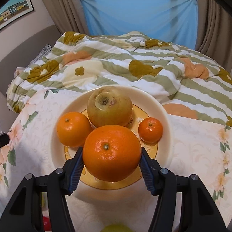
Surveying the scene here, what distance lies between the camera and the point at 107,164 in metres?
0.08

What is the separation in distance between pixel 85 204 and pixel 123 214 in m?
0.06

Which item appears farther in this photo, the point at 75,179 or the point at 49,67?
the point at 49,67

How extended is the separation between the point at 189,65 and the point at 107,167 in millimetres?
711

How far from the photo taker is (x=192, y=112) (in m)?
0.34

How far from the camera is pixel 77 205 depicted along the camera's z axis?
126mm

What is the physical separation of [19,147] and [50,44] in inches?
56.97

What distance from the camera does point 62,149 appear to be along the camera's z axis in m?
0.17

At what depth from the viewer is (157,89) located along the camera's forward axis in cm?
39.3

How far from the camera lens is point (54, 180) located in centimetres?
5.6

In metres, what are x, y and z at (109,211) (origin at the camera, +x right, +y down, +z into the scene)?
(-0.008, 0.144, 0.118)

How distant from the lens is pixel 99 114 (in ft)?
0.49

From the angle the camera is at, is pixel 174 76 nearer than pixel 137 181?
No

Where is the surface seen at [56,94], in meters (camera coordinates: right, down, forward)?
(-0.172, -0.066, 0.284)

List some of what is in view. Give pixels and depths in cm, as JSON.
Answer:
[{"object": "small tangerine", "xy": [150, 129], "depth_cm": 14.7}, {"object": "yellow-green pear", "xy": [110, 107], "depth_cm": 14.5}, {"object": "striped floral quilt", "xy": [146, 59], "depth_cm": 63.7}, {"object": "cream bowl", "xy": [166, 125], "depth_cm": 15.0}]

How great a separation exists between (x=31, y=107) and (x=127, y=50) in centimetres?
75.1

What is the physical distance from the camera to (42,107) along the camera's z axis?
0.869ft

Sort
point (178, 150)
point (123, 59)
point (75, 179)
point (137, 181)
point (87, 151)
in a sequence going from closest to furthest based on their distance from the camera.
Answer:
point (75, 179) → point (87, 151) → point (137, 181) → point (178, 150) → point (123, 59)
